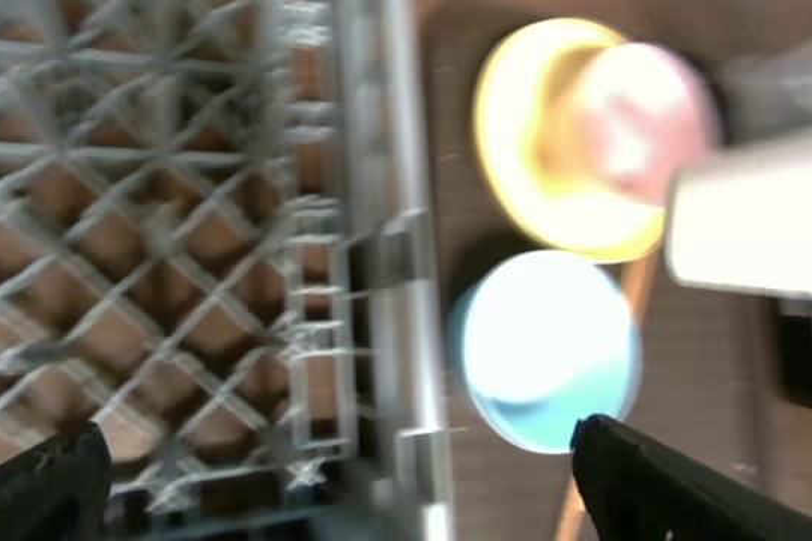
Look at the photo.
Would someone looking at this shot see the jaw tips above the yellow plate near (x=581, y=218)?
No

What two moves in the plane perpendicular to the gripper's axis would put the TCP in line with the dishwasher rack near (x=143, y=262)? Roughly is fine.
106 millimeters to the left and 42 millimeters down

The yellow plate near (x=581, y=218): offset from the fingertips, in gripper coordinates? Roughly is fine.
183 millimeters to the right, 52 millimeters down and 274 millimeters forward

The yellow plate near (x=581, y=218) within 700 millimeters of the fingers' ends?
Yes

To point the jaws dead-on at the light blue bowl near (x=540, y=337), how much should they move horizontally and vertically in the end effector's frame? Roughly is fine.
135 millimeters to the right and 109 millimeters down

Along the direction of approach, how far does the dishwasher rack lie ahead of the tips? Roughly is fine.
173 millimeters

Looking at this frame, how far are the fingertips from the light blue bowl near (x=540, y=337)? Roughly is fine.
265 millimeters

